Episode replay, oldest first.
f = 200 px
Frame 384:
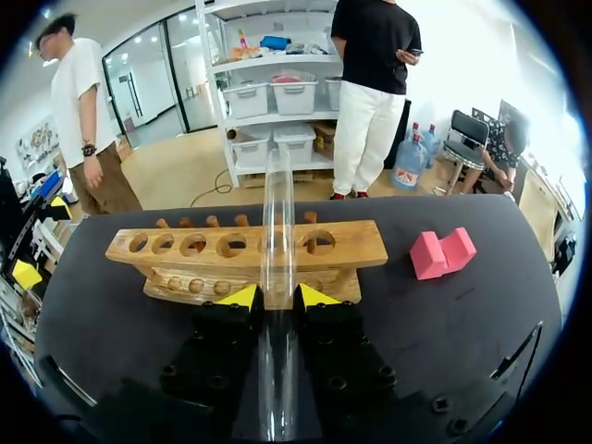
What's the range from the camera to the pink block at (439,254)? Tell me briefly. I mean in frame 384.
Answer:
I'd estimate 15.6cm.
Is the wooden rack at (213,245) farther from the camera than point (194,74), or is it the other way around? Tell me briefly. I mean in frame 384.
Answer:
Point (194,74), by depth.
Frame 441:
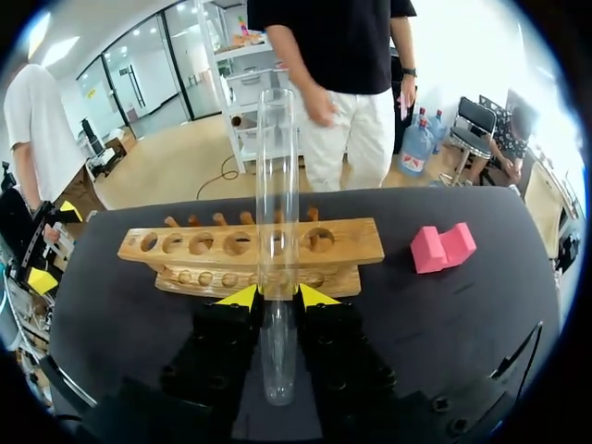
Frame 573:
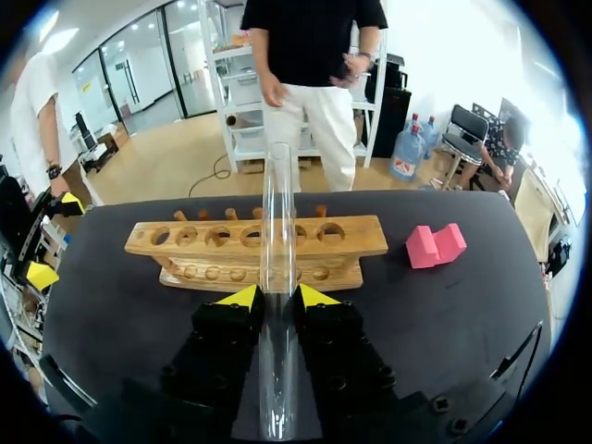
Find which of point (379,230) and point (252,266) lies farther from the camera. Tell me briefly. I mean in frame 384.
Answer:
It's point (379,230).
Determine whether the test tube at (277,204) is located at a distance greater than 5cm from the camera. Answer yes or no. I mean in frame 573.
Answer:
yes
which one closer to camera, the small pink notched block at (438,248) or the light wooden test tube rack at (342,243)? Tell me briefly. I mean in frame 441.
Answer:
I'd say the light wooden test tube rack.
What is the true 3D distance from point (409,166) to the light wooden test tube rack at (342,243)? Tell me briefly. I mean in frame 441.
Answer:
Somewhere around 161.2cm.
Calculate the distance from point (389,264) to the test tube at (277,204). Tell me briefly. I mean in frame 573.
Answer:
That's roughly 17.5cm.
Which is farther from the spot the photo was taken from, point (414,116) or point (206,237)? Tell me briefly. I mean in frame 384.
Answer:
Point (414,116) is further.
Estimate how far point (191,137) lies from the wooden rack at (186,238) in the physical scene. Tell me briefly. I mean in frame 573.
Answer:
About 258.1cm.
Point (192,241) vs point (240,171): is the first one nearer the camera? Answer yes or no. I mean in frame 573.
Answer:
yes
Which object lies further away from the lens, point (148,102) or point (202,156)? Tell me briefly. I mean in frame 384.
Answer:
Point (148,102) is further away.
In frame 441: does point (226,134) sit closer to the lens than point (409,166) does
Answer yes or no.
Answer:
no
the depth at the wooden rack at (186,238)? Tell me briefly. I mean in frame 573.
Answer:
It's about 15.9cm away.
